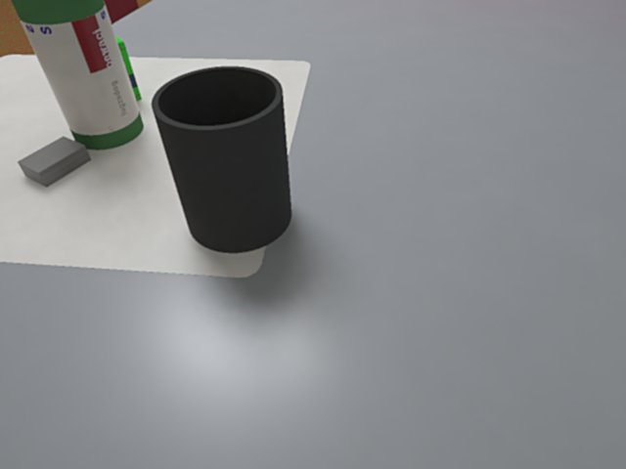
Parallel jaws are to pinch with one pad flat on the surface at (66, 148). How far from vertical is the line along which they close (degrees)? 0
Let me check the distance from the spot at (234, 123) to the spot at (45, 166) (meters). 0.20
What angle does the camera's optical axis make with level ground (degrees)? 45
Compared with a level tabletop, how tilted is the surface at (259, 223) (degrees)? 90
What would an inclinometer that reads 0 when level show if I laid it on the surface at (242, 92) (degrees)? 90
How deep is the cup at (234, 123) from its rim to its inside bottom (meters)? 0.09
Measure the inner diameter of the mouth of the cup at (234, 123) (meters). 0.07
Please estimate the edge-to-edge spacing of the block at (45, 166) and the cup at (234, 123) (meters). 0.11
